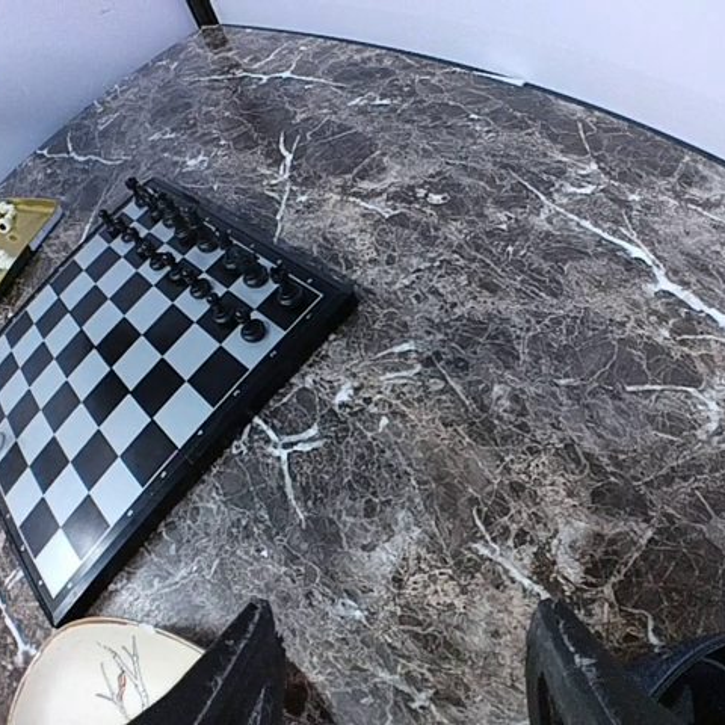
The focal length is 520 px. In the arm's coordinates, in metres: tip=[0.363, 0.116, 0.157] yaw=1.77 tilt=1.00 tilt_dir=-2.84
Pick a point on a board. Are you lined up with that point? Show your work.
Board: at (112, 384)
Where the gripper would land if lowered straight down: (457, 638)
Error right in the image ≈ -0.222 m
Error up in the image ≈ 0.149 m
Image right, in the arm's axes = (cos(yaw), sin(yaw)) = (cos(1.77), sin(1.77)) = (-0.198, 0.980)
Image up, in the arm's axes = (-sin(yaw), cos(yaw)) = (-0.980, -0.198)
Move = error right × image right + error up × image up = -0.222 × (-0.198, 0.980) + 0.149 × (-0.980, -0.198) = (-0.102, -0.247) m
Target = tip + move = (0.363, 0.116) + (-0.102, -0.247) = (0.261, -0.131) m
Distance to move = √((-0.102)² + (-0.247)²) = 0.267 m
Lined up (within 0.02 m)? 0.267 ≥ 0.02, so no
